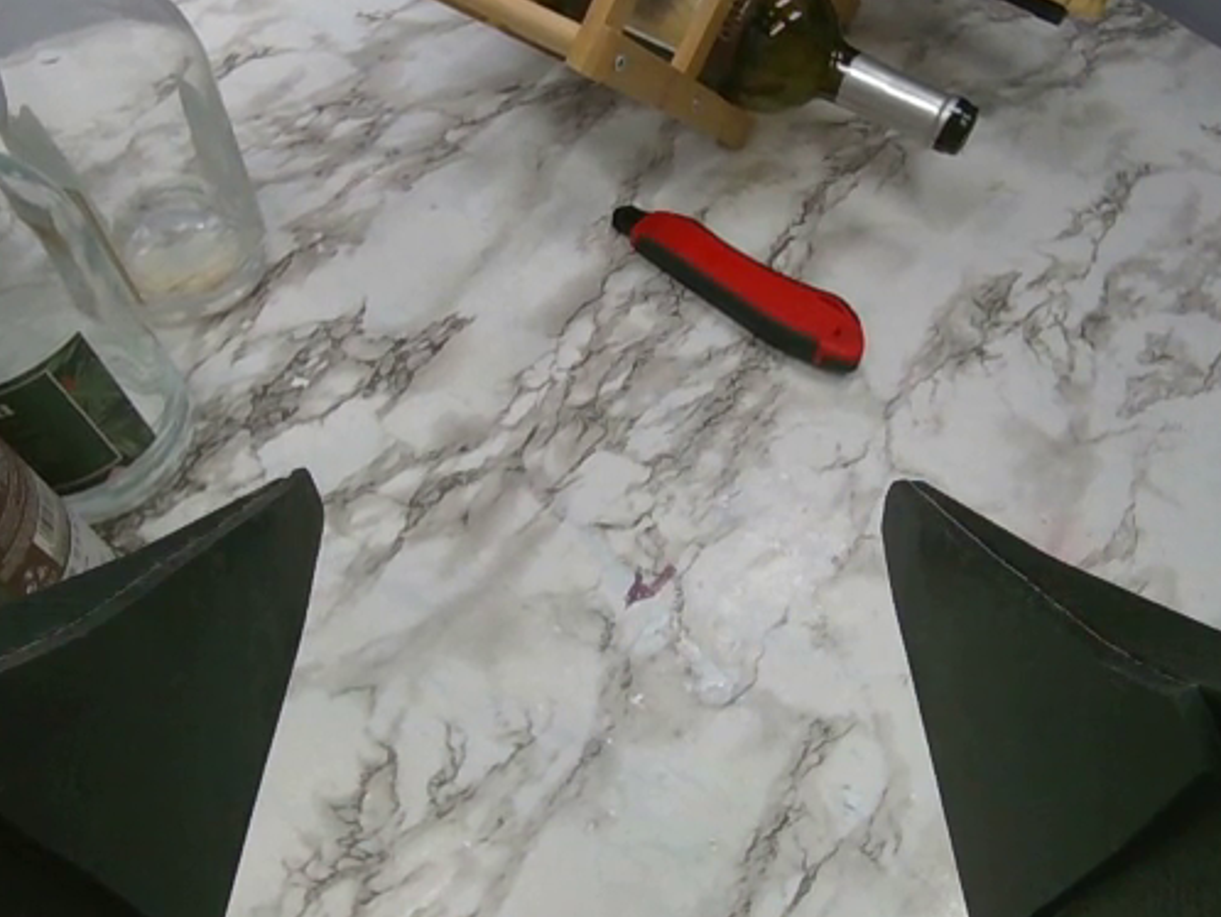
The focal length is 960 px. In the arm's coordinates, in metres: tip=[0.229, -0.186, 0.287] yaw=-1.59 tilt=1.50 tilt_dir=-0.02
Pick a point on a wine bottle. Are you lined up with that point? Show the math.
Wine bottle: at (778, 57)
Spot straight below the gripper: (584, 841)
Gap right in the picture ≈ 0.087 m
Gap up in the picture ≈ 0.354 m
Picture right, in the arm's axes = (cos(yaw), sin(yaw)) = (cos(-1.59), sin(-1.59)) = (-0.019, -1.000)
Picture up, in the arm's axes = (-sin(yaw), cos(yaw)) = (1.000, -0.019)
Move = gap right · picture right + gap up · picture up = 0.087 · (-0.019, -1.000) + 0.354 · (1.000, -0.019) = (0.352, -0.094) m
Target = tip + move = (0.229, -0.186) + (0.352, -0.094) = (0.581, -0.280) m
Distance to move = √(0.352² + (-0.094)²) = 0.364 m
Lined up (within 0.02 m)? 0.364 ≥ 0.02, so no
